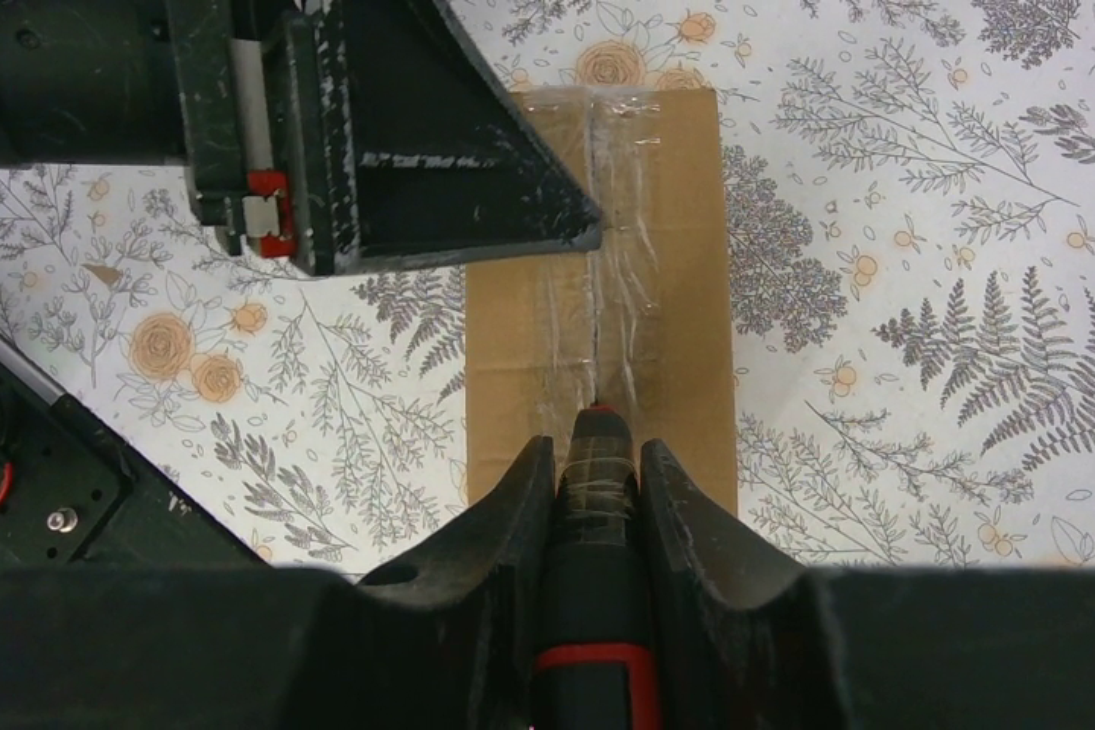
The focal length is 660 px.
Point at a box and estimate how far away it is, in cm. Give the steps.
Pixel: (593, 326)
Endpoints: (467, 300), (729, 300)
Apparent size = 729 - 467 = 262 px
Actual size: about 9.4 cm
Distance from the camera = focal length * actual size / apparent size = 660 * 9.4 / 262 = 23.7 cm
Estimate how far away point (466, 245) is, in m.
0.165
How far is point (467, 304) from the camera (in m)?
0.241
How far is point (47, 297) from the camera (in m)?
0.389
